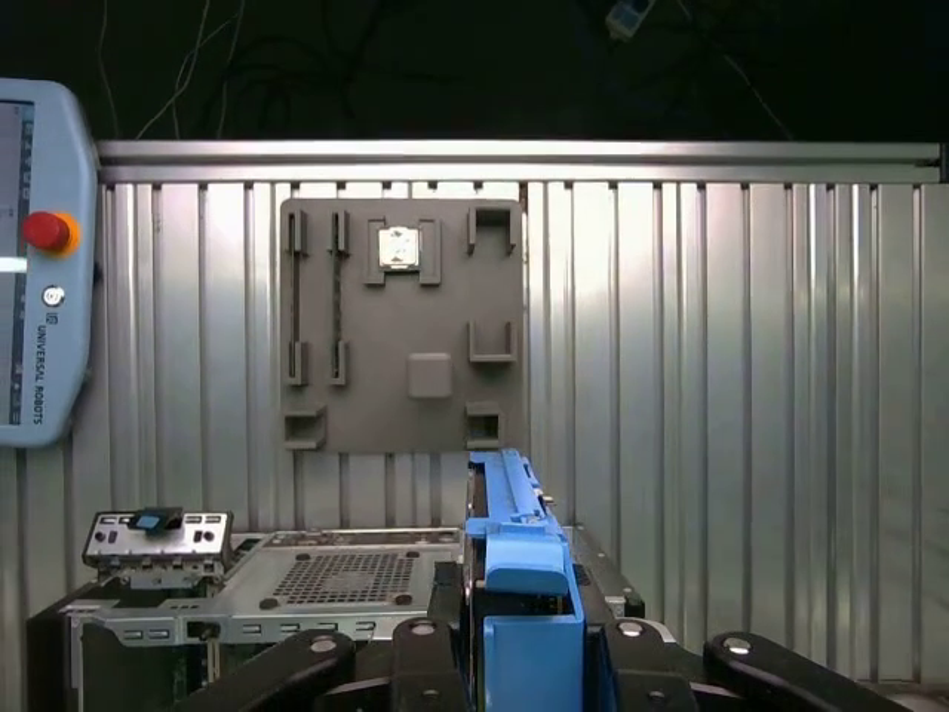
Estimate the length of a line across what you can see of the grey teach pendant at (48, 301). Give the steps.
True size ≈ 29.0 cm
Edges: (48, 82), (48, 444)
Size in pixels = 444 - 82 = 362 px
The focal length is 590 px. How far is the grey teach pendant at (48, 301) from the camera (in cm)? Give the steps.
Depth = focal length × true size / size in pixels = 590 × 29.0 / 362 = 47.3 cm
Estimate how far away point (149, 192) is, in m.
0.500
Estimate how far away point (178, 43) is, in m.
1.308
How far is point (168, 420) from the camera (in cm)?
50.4
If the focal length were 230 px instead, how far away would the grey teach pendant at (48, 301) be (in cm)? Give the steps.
Depth = focal length × true size / size in pixels = 230 × 29.0 / 362 = 18.4 cm
